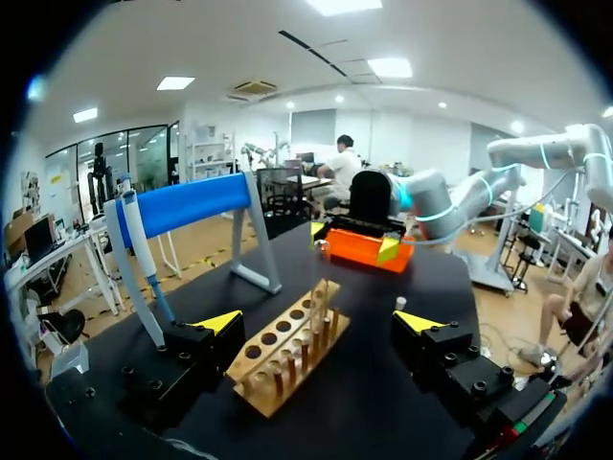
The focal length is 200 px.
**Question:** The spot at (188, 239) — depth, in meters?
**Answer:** 2.49

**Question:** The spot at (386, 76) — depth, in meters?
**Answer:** 2.46

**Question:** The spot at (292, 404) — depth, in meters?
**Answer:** 0.22

